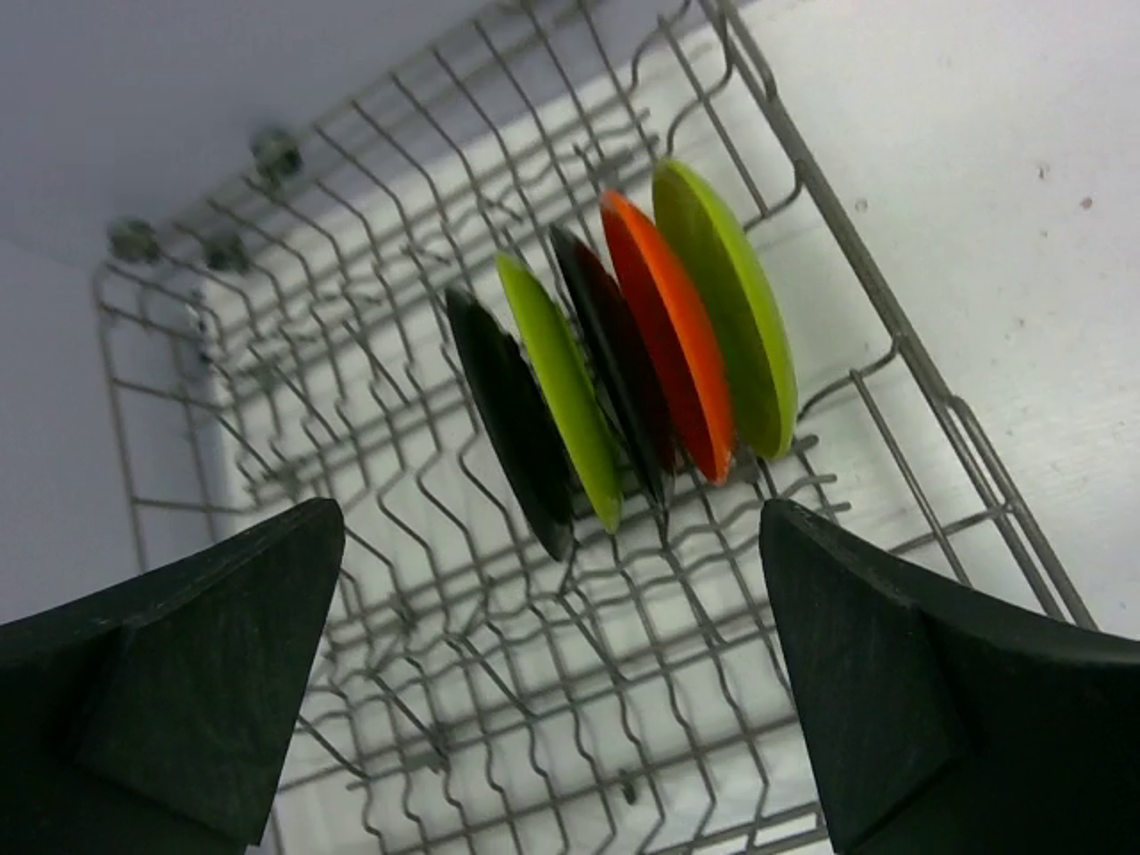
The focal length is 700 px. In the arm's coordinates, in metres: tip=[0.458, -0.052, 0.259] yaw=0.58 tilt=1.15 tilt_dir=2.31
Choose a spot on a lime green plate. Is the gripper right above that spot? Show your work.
Lime green plate: pixel (695, 218)
Going straight down, the gripper lands at: (720, 569)
Offset right in the image: about 0.016 m (as if seen from straight overhead; perspective puts the point's pixel left of the landing spot)
Offset up in the image: about 0.136 m
Image right, in the arm's axes = (cos(yaw), sin(yaw)) = (cos(0.58), sin(0.58)) = (0.836, 0.548)
Image up, in the arm's axes = (-sin(yaw), cos(yaw)) = (-0.548, 0.836)
Move = offset right * image right + offset up * image up = 0.016 * (0.836, 0.548) + 0.136 * (-0.548, 0.836) = (-0.061, 0.122) m
Goal = tip + move = (0.458, -0.052) + (-0.061, 0.122) = (0.397, 0.070) m
Distance to move = sqrt((-0.061)^2 + 0.122^2) = 0.136 m
Lined up (within 0.02 m)? 0.136 >= 0.02, so no
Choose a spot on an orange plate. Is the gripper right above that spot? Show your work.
Orange plate: pixel (670, 316)
Going straight down, the gripper lands at: (720, 569)
Offset right in the image: about 0.007 m (as if seen from straight overhead; perspective puts the point's pixel left of the landing spot)
Offset up in the image: about 0.086 m
Image right, in the arm's axes = (cos(yaw), sin(yaw)) = (cos(0.58), sin(0.58)) = (0.836, 0.548)
Image up, in the arm's axes = (-sin(yaw), cos(yaw)) = (-0.548, 0.836)
Move = offset right * image right + offset up * image up = 0.007 * (0.836, 0.548) + 0.086 * (-0.548, 0.836) = (-0.041, 0.076) m
Goal = tip + move = (0.458, -0.052) + (-0.041, 0.076) = (0.417, 0.024) m
Distance to move = sqrt((-0.041)^2 + 0.076^2) = 0.086 m
Lined up (within 0.02 m)? 0.086 >= 0.02, so no
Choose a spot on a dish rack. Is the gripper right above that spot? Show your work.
Dish rack: pixel (508, 699)
Going straight down, the gripper lands at: (720, 569)
Offset right in the image: about -0.126 m
Offset up in the image: about -0.072 m
Image right, in the arm's axes = (cos(yaw), sin(yaw)) = (cos(0.58), sin(0.58)) = (0.836, 0.548)
Image up, in the arm's axes = (-sin(yaw), cos(yaw)) = (-0.548, 0.836)
Move = offset right * image right + offset up * image up = -0.126 * (0.836, 0.548) + (-0.072) * (-0.548, 0.836) = (-0.066, -0.129) m
Goal = tip + move = (0.458, -0.052) + (-0.066, -0.129) = (0.392, -0.181) m
Distance to move = sqrt((-0.066)^2 + (-0.129)^2) = 0.145 m
Lined up (within 0.02 m)? 0.145 >= 0.02, so no
